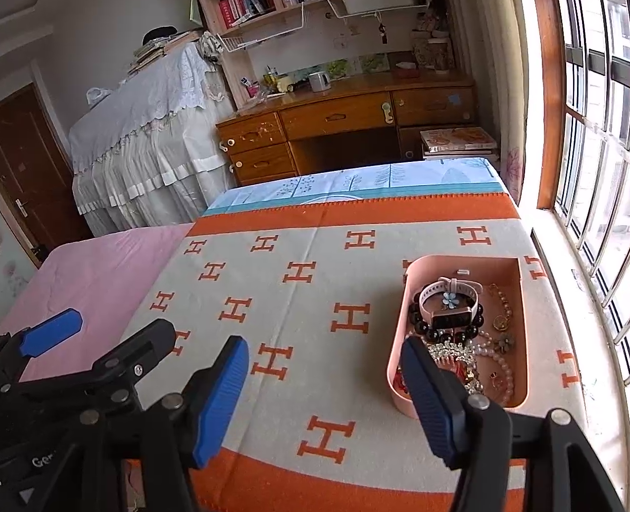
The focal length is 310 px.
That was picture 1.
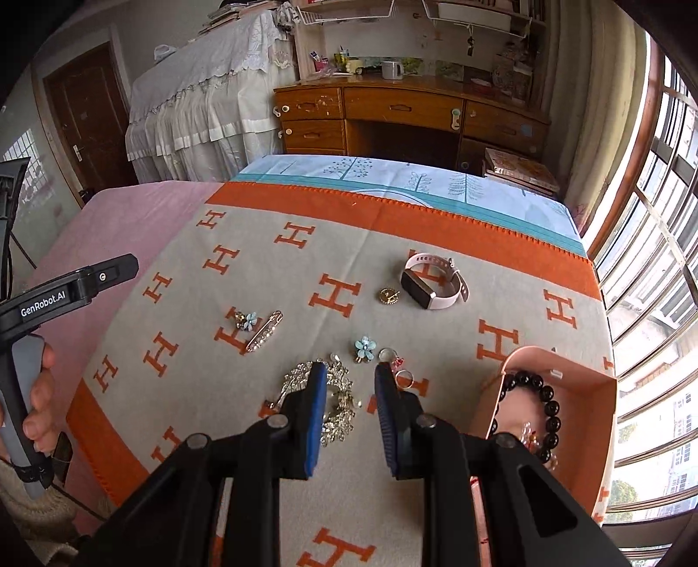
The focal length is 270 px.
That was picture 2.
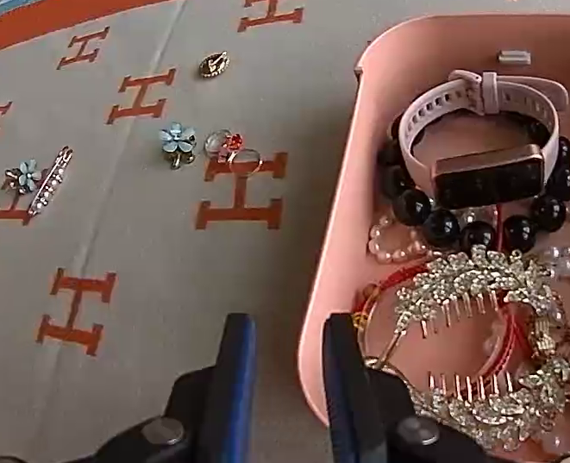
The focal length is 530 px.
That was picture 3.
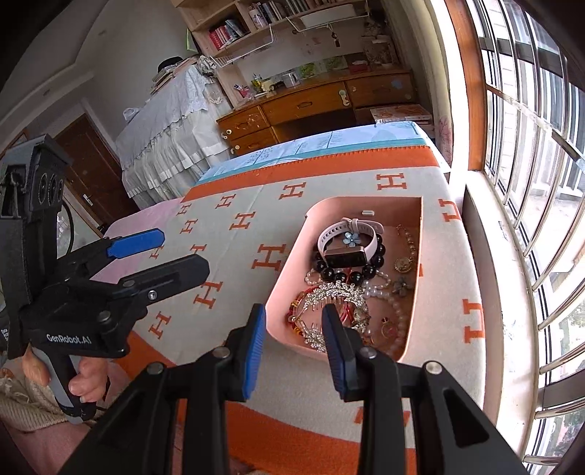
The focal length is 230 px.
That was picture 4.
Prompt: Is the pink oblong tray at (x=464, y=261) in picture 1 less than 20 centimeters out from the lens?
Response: no

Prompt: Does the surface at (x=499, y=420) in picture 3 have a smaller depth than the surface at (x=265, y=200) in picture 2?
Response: yes

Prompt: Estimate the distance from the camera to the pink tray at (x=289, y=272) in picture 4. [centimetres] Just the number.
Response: 23

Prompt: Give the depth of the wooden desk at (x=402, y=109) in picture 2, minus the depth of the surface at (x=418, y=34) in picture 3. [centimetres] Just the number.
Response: 63

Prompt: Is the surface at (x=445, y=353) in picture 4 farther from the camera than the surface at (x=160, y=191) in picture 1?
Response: no

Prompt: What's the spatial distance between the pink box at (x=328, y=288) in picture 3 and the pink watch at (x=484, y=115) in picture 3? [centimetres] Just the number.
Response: 12

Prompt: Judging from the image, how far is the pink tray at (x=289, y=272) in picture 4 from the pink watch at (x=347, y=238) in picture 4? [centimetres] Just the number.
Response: 8

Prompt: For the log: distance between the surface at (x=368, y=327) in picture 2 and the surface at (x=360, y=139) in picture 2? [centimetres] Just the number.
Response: 116

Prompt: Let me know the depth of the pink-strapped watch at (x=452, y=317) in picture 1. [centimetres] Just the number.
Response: 28

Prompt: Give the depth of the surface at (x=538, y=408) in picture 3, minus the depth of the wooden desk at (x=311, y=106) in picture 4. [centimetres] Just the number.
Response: -85

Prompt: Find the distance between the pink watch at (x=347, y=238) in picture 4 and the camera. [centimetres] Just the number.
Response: 25

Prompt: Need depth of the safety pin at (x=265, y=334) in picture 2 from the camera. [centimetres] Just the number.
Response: 25

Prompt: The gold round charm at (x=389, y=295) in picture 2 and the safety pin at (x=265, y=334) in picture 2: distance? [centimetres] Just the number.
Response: 13

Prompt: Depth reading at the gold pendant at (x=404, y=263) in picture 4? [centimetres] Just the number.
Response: 21

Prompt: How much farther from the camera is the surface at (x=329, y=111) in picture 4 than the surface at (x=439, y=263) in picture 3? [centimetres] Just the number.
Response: 82

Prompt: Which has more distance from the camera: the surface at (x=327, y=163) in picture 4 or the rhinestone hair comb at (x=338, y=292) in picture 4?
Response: surface at (x=327, y=163) in picture 4

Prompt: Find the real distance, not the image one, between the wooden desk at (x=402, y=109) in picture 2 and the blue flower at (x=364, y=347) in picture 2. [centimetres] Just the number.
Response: 102

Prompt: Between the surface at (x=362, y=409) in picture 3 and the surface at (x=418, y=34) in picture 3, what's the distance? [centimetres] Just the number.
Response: 18

